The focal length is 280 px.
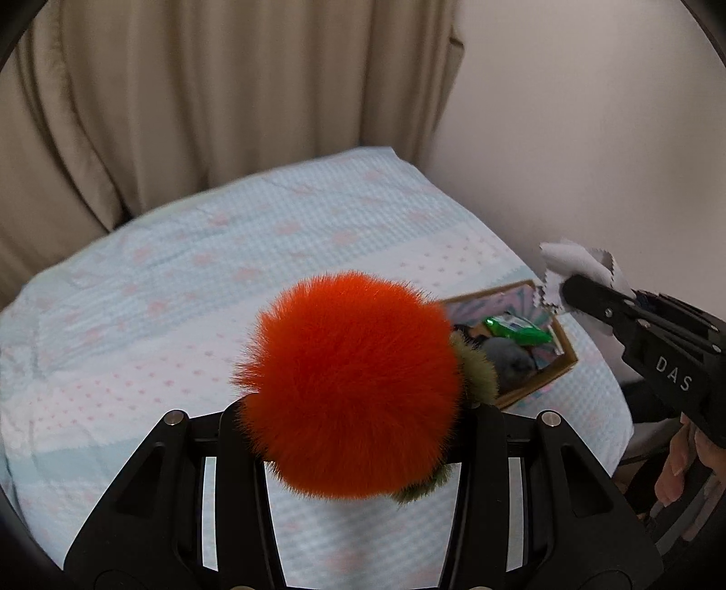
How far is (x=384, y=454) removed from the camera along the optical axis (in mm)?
58

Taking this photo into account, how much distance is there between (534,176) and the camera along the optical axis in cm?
61.4

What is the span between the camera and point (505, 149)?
669mm

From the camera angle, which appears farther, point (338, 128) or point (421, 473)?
point (338, 128)

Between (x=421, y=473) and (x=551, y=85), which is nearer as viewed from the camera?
(x=421, y=473)

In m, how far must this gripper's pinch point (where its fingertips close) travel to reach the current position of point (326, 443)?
0.073

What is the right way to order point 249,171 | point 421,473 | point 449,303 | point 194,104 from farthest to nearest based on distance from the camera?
1. point 249,171
2. point 194,104
3. point 449,303
4. point 421,473

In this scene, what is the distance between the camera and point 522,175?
651 millimetres

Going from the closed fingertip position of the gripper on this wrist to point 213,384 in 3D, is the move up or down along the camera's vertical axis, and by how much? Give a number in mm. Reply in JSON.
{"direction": "down", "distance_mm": 137}

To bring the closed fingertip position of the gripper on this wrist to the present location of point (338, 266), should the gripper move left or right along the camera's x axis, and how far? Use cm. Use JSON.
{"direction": "left", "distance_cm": 5.1}

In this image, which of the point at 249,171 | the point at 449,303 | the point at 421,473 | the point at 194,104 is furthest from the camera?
the point at 249,171

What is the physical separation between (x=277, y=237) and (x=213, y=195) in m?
0.241

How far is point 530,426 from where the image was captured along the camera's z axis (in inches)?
2.72

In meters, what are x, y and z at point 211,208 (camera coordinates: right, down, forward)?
(-0.376, -0.185, 0.606)

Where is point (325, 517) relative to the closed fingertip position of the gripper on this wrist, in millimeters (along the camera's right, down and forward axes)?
(-53, 294, 157)

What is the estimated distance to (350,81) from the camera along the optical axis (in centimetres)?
67.4

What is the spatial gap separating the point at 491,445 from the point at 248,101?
33.60 inches

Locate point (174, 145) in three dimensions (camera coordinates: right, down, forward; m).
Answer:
(-0.516, -0.377, 0.566)

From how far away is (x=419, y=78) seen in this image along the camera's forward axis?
721 millimetres

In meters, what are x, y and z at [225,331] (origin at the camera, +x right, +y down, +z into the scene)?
(-0.256, 0.089, 0.472)

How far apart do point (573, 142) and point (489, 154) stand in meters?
0.296

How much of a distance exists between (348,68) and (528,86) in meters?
0.510

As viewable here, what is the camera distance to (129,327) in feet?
1.448

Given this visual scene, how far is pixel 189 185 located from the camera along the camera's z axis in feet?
2.260

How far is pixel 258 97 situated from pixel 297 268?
1.654ft

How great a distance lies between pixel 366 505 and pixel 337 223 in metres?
0.579

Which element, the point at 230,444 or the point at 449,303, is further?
the point at 449,303
